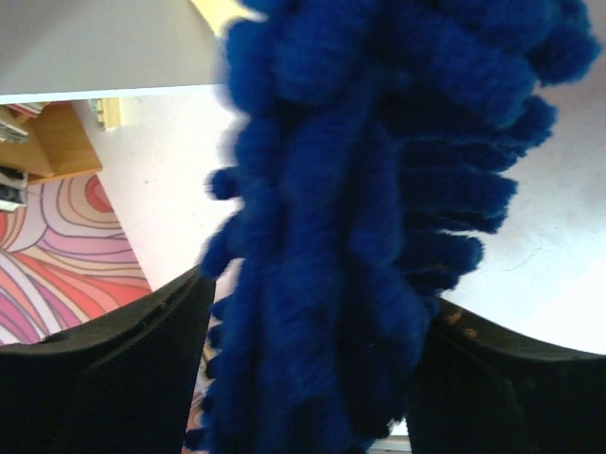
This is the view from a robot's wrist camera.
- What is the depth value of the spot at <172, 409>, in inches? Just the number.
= 4.1
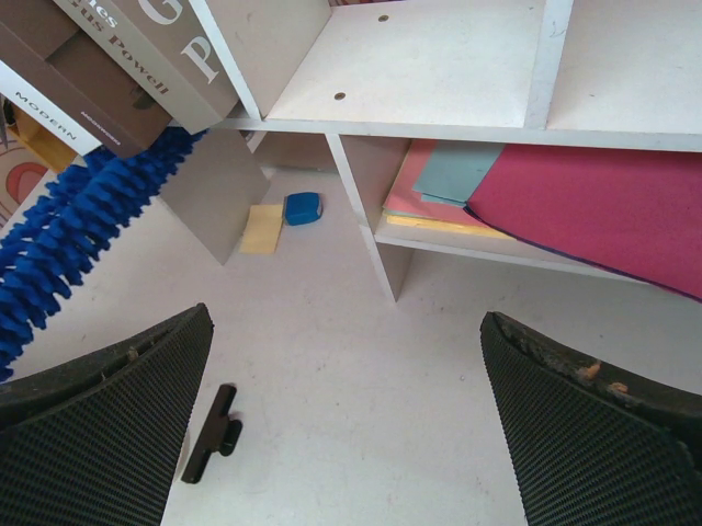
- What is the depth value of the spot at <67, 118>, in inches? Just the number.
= 11.8
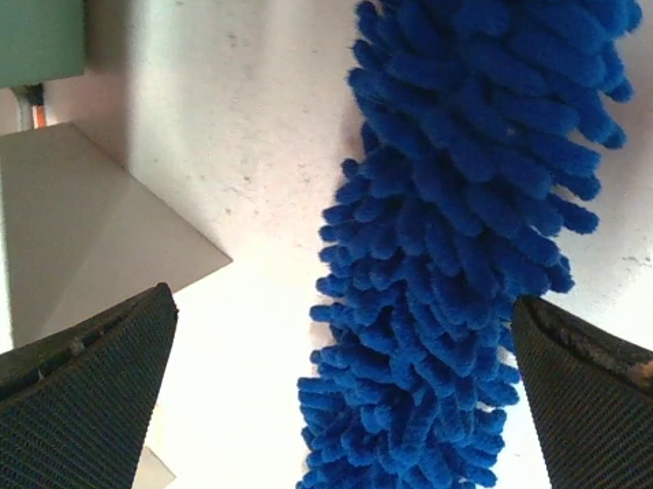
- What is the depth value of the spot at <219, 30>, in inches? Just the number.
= 9.3
